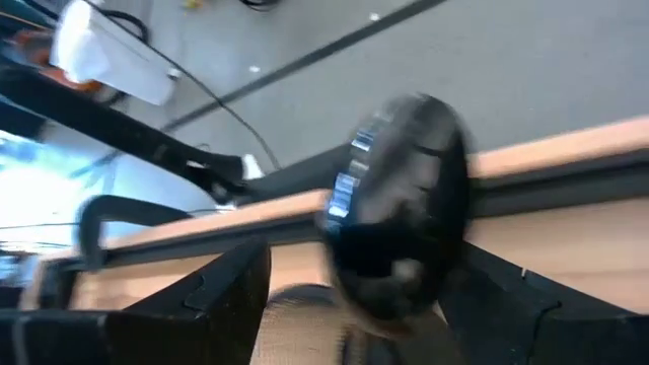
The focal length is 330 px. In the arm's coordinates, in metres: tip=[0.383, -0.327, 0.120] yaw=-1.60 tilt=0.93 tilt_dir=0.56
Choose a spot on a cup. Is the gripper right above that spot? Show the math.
Cup: at (400, 238)
Going straight down, the gripper lands at: (354, 240)
Offset right in the picture ≈ 0.019 m
Offset up in the picture ≈ -0.003 m
Picture right, in the arm's axes = (cos(yaw), sin(yaw)) = (cos(-1.60), sin(-1.60)) = (-0.029, -1.000)
Picture up, in the arm's axes = (-sin(yaw), cos(yaw)) = (1.000, -0.029)
Move = offset right × picture right + offset up × picture up = 0.019 × (-0.029, -1.000) + (-0.003) × (1.000, -0.029) = (-0.004, -0.019) m
New position = tip + move = (0.383, -0.327) + (-0.004, -0.019) = (0.379, -0.346) m
Length of the move = √((-0.004)² + (-0.019)²) = 0.019 m
Lined up (within 0.02 m)? 0.019 < 0.02, so yes
